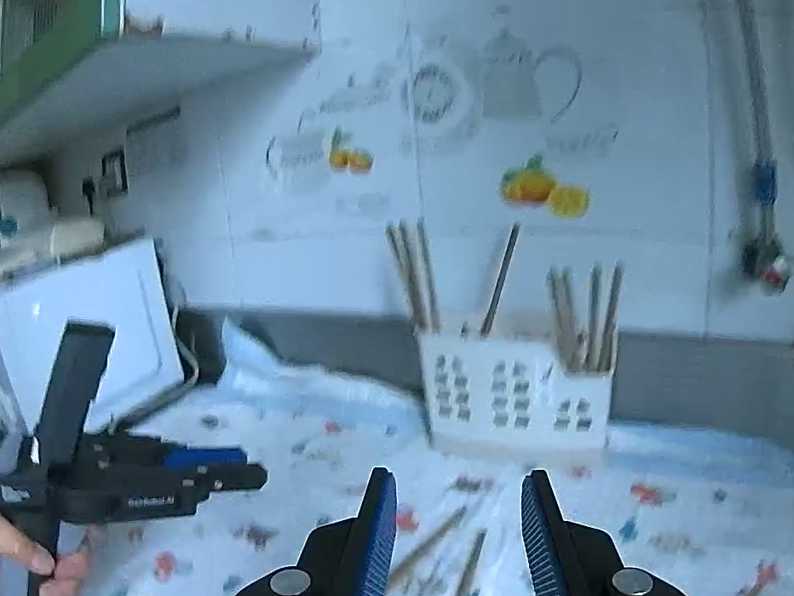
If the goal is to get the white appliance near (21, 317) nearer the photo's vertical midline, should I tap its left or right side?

left

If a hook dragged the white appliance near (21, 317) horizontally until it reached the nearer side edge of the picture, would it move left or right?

left

